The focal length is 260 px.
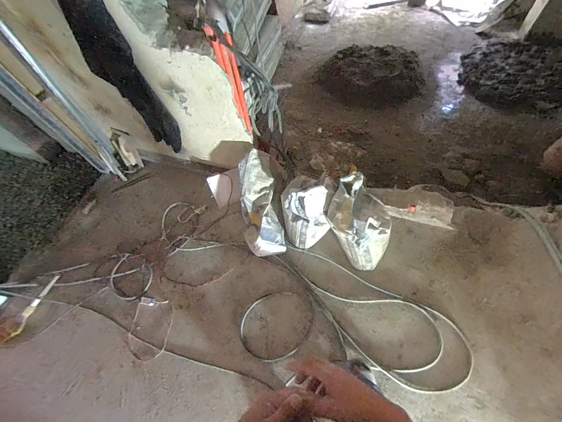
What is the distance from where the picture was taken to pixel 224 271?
1505 millimetres

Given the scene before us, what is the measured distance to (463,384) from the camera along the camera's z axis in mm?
1164

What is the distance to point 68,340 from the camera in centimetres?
133.0

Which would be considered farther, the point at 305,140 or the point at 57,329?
the point at 305,140

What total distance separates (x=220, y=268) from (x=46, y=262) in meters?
0.977

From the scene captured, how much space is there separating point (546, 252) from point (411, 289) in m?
0.718

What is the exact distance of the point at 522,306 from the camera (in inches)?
50.33

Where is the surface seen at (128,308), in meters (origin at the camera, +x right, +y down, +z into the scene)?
(-0.821, 0.527, 1.402)

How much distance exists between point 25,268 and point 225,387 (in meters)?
1.328

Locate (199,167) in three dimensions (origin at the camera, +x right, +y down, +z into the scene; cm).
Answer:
(-55.1, -29.9, 176.8)

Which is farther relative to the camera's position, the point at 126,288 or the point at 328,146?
the point at 328,146

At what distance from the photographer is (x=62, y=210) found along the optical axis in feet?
6.376

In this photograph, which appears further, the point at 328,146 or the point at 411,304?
the point at 328,146

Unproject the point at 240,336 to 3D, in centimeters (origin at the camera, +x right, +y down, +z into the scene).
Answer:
(-20.5, 64.0, 132.3)

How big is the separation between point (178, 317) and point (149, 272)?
1.086 feet

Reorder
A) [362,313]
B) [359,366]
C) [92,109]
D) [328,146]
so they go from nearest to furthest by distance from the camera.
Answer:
[359,366], [362,313], [92,109], [328,146]

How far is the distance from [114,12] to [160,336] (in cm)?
146.3

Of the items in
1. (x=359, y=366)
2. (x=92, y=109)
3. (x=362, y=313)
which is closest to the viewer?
(x=359, y=366)

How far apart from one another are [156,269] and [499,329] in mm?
1804

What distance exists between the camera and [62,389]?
4.034 ft

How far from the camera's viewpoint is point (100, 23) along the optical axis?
1158 millimetres

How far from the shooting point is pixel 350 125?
2.633 metres

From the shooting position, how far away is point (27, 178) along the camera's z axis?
68.01 inches
